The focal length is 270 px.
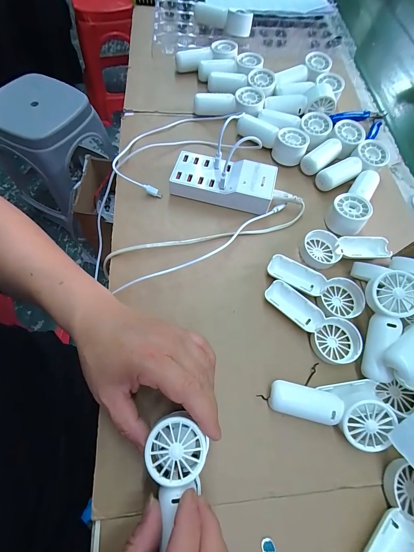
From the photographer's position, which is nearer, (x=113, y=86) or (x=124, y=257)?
(x=124, y=257)

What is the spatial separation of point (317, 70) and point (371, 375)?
49.6cm

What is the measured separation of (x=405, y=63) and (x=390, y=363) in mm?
1294

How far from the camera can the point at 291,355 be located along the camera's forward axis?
0.290 m

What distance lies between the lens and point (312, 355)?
0.952ft

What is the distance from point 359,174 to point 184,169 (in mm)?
247

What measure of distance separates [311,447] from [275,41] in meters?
0.687

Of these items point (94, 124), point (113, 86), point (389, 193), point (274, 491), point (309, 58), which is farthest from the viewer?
point (113, 86)

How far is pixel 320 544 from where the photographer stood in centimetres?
23.1

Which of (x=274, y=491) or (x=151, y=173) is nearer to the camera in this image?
(x=274, y=491)

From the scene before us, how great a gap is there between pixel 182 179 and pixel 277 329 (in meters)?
0.222

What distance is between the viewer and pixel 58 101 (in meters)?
0.837

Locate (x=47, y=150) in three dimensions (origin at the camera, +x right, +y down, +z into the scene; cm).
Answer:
(-47.5, -37.5, 80.5)

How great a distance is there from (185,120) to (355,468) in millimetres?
498

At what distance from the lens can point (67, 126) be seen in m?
0.869

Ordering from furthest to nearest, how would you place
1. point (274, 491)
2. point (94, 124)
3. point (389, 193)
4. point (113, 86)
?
1. point (113, 86)
2. point (94, 124)
3. point (389, 193)
4. point (274, 491)

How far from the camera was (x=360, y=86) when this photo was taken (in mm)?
518

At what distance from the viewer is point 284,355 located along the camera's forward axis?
290 millimetres

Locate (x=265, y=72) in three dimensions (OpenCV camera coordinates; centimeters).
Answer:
(9.7, -33.8, 45.0)

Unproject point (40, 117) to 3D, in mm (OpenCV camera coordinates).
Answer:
(-522, -495, 846)

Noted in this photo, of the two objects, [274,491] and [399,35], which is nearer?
[274,491]

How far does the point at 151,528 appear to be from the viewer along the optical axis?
190 millimetres

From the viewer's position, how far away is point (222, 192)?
34.8cm
